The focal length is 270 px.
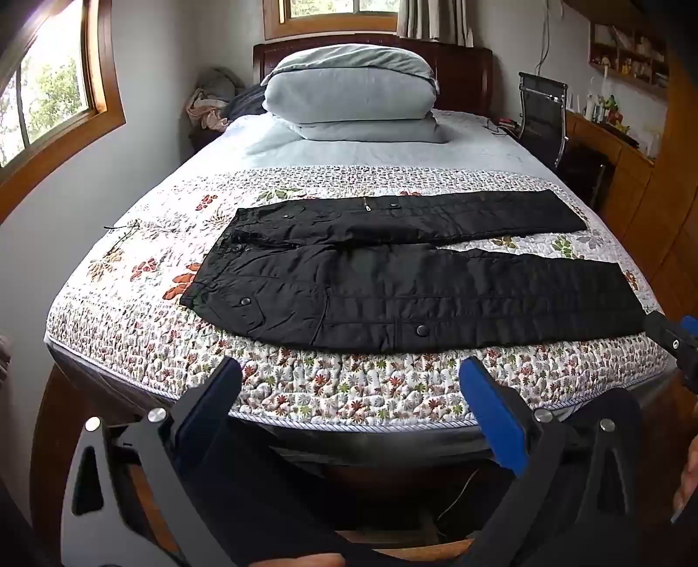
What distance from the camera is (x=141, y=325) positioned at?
377 mm

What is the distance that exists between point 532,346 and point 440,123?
1341mm

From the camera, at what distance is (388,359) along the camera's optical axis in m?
0.356

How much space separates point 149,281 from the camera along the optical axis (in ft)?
1.476

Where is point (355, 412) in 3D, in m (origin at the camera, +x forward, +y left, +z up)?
(0.316, -0.007, -0.160)

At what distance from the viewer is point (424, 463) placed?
0.358 meters

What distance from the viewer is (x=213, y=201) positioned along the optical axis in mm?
692

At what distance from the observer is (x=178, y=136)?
4.829ft

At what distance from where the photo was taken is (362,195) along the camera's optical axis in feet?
2.317

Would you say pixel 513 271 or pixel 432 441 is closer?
pixel 432 441

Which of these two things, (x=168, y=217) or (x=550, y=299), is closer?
(x=550, y=299)

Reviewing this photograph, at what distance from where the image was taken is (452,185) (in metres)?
0.728

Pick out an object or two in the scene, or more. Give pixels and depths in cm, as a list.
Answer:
- black pants (405, 287): 42.6 cm

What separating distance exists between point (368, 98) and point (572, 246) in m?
0.879

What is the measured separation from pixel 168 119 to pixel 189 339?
1.899 m

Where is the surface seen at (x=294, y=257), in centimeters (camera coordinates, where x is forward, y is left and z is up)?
(46.6, 9.9, 5.2)

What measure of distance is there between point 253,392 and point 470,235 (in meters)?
0.499

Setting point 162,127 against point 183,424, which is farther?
point 162,127
